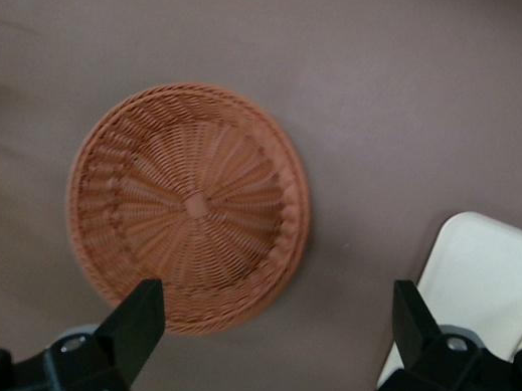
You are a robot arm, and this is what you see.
**Which way is the basket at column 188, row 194, left or right of the gripper jaws?**
left

**How far ahead along the tool axis is the basket from the TCP? Give it in centimeters.**
32.9 cm

